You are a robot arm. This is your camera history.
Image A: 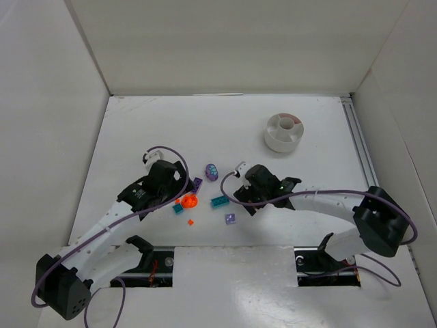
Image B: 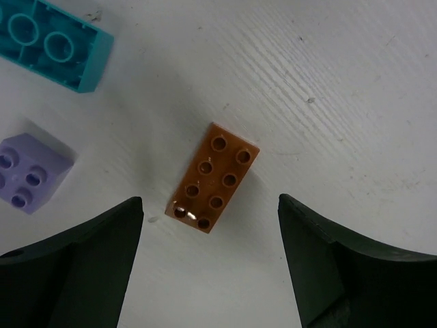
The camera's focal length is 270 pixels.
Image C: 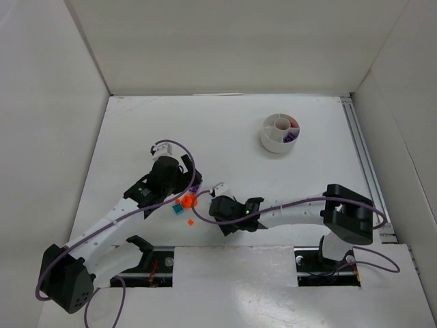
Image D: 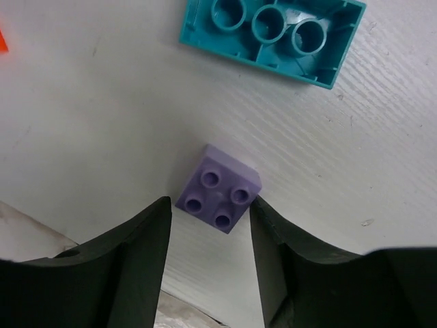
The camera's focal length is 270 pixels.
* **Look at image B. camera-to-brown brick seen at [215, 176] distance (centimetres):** 16
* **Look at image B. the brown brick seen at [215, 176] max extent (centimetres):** 6
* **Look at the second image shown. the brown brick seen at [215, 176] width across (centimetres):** 3
